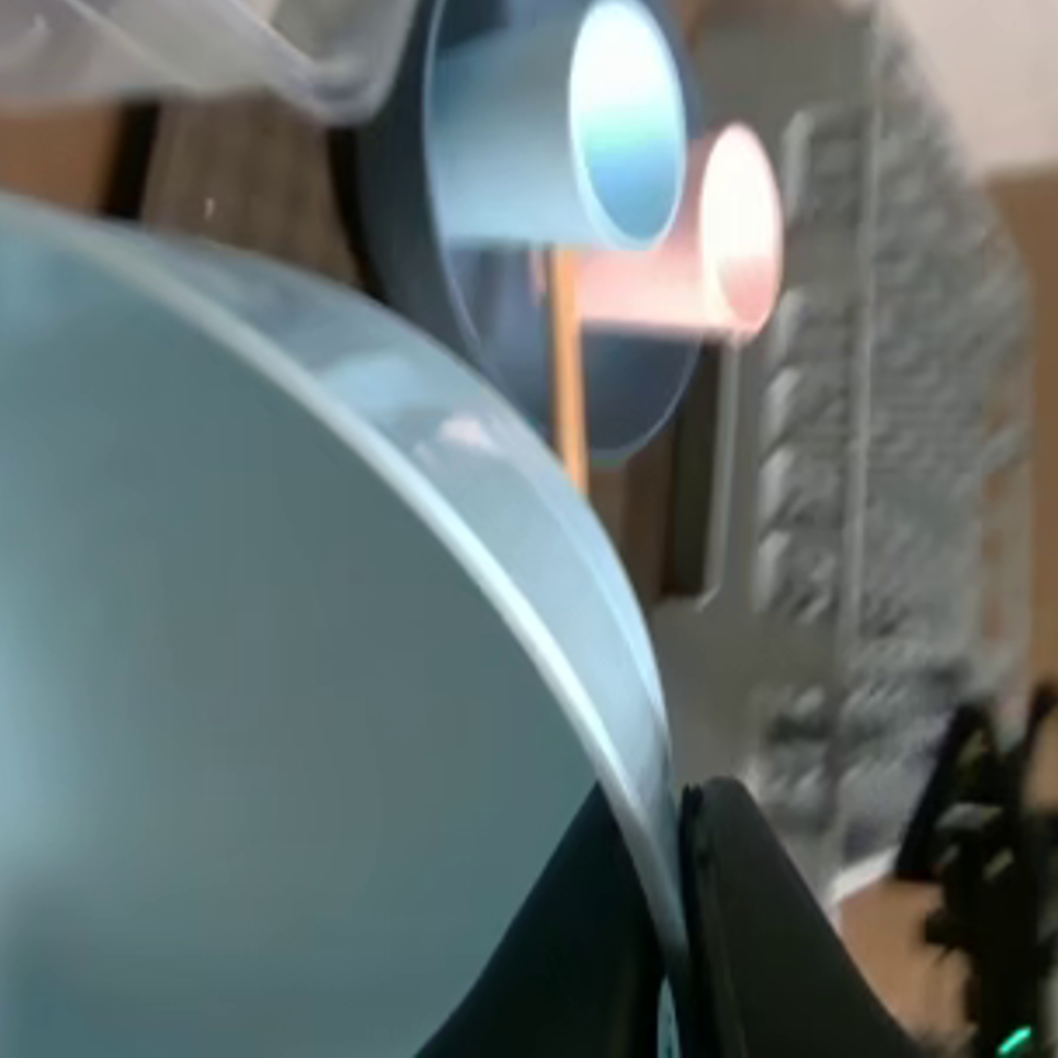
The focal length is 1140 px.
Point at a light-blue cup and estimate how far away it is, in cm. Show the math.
Location: (558, 99)
Edge pixels: (555, 22), (555, 245)
Size in the image = 245 - 22 = 223 px
Actual size ≈ 6.5 cm
Distance = focal length × actual size / size in the image = 1140 × 6.5 / 223 = 33.2 cm
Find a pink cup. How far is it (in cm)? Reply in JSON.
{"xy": [690, 287], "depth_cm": 40.9}
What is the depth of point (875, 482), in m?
0.778
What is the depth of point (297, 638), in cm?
13.0
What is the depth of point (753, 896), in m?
0.073
